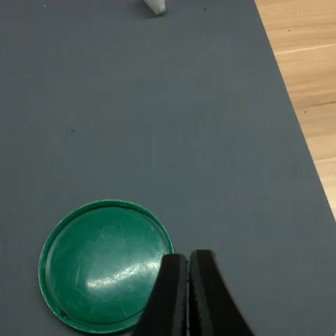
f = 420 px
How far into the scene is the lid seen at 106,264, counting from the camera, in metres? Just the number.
0.274
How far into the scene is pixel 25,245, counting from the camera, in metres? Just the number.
0.288
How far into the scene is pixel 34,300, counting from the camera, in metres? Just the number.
0.269
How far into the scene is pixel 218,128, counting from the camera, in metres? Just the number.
0.328
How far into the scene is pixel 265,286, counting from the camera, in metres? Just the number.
0.267
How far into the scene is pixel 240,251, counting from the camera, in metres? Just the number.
0.279
